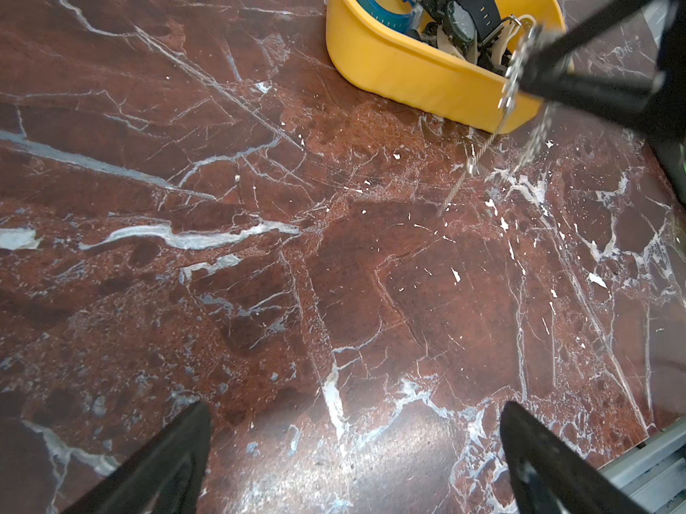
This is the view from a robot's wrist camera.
Q1. How far does the surface at 360,440 lie from the point of view of this shot (centimeters)? A rough figure will do. Return JSON.
A1. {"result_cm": 19}

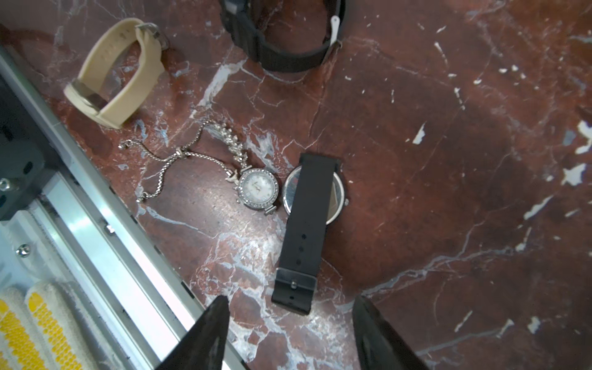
Q2. How far does the surface at 188,77 lie from the point of view of this shot (centimeters)? A rough figure will do. Return JSON.
A2. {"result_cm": 16}

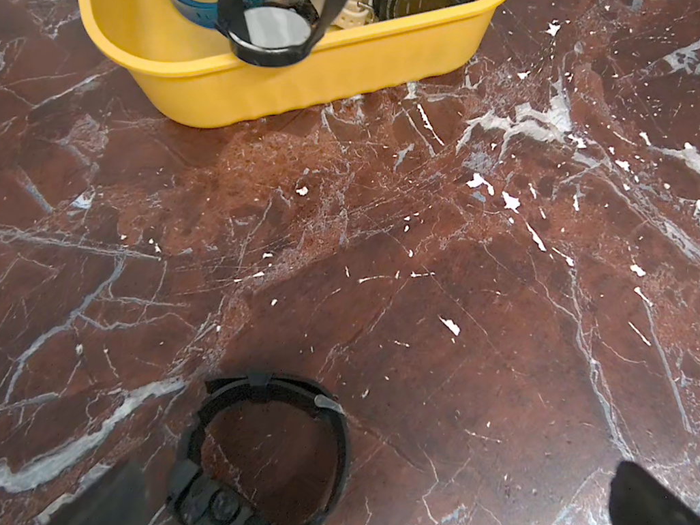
Q3. How far does the black-strapped watch at 273,28 lie from the point of view of this shot (centimeters)? A rough figure will do. Return JSON.
A3. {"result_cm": 22}

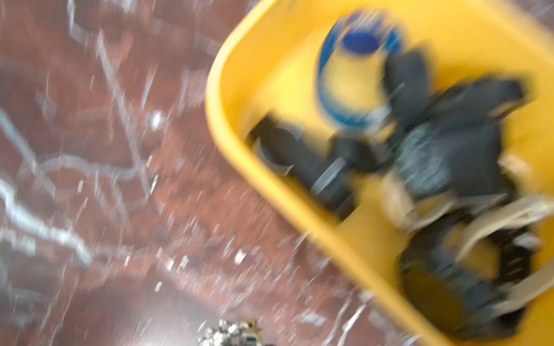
Q4. How far does the surface at 531,284 lie from the point of view of this shot (centimeters)? A rough figure will do. Return JSON.
A4. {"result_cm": 18}

